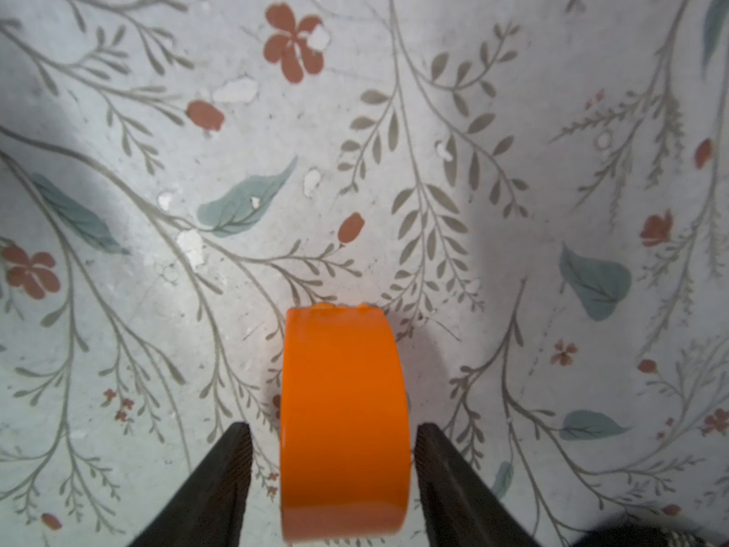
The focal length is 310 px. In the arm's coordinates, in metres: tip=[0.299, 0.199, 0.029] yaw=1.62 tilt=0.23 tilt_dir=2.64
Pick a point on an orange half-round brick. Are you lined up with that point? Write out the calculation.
Orange half-round brick: pixel (344, 425)
Where the gripper would land: (334, 442)
Error right in the image ≈ 0.000 m
Error up in the image ≈ 0.019 m
Image right, in the arm's axes = (cos(yaw), sin(yaw)) = (cos(1.62), sin(1.62)) = (-0.049, 0.999)
Image up, in the arm's axes = (-sin(yaw), cos(yaw)) = (-0.999, -0.049)
Move = error right × image right + error up × image up = 0.000 × (-0.049, 0.999) + 0.019 × (-0.999, -0.049) = (-0.019, -0.001) m
Target = tip + move = (0.299, 0.199) + (-0.019, -0.001) = (0.280, 0.198) m
Distance to move = √((-0.019)² + (-0.001)²) = 0.019 m
Lined up (within 0.02 m)? 0.019 < 0.02, so yes
